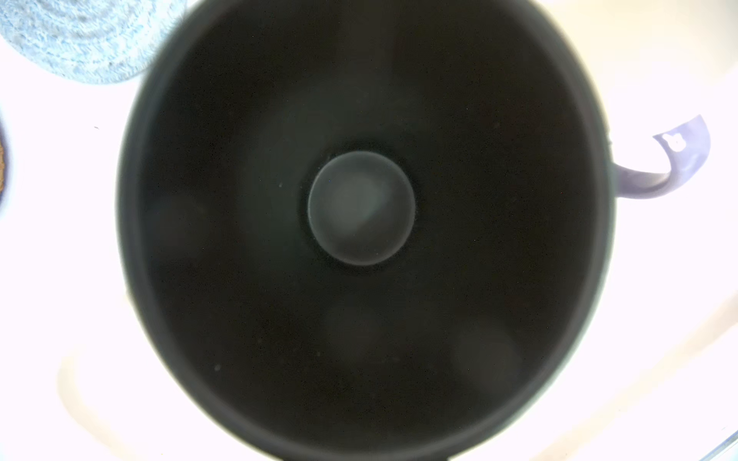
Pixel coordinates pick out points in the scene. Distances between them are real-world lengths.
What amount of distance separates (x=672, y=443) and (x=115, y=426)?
1.278 feet

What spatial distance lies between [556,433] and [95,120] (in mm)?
348

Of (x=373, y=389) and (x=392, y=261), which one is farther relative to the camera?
(x=392, y=261)

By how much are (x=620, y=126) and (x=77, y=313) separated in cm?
34.9

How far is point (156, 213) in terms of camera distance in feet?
0.162

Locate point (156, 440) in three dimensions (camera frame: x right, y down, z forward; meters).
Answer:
(-0.139, 0.135, 0.173)

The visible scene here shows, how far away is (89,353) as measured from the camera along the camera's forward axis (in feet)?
0.534

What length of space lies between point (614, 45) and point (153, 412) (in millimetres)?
354

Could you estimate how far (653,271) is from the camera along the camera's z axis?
167 mm

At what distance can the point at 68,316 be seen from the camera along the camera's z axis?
6.39 inches

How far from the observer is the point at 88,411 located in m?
0.168

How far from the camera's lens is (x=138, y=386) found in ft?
0.549

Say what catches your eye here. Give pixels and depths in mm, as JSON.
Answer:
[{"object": "black cup", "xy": [359, 208], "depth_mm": 139}]

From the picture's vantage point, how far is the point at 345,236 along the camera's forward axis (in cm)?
14.1

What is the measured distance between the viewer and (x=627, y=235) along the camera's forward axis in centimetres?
16.3

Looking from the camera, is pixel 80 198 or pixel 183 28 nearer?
pixel 183 28

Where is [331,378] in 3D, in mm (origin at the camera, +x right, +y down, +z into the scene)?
(-9, 38, 68)

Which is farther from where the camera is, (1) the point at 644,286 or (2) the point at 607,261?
(1) the point at 644,286
